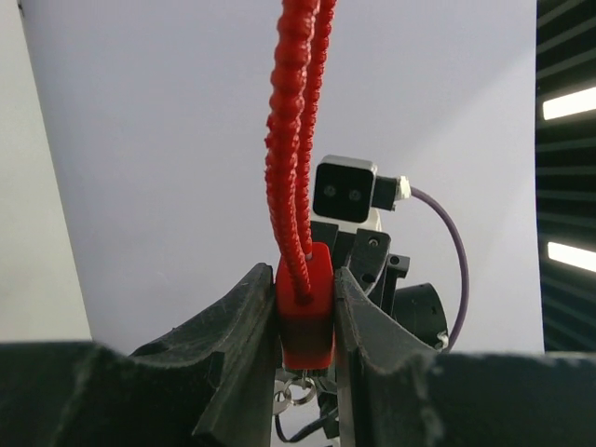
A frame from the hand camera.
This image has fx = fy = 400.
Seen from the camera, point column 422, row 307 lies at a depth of 31.5 cm.
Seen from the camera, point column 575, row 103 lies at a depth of 224.5 cm.
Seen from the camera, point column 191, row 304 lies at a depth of 79.5 cm.
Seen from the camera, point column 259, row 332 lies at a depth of 10.2 cm.
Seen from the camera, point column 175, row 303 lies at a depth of 79.3 cm.
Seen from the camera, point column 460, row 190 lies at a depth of 82.8 cm.
